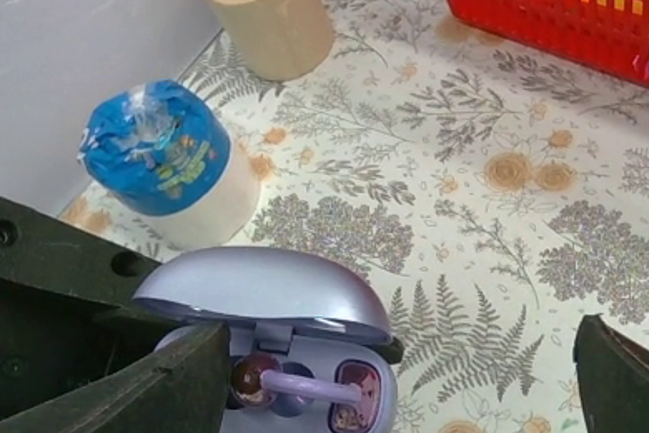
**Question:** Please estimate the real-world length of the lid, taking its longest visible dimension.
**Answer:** 5.4 centimeters

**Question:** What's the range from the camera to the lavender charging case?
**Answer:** 14.4 centimeters

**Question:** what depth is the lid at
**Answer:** 14.7 centimeters

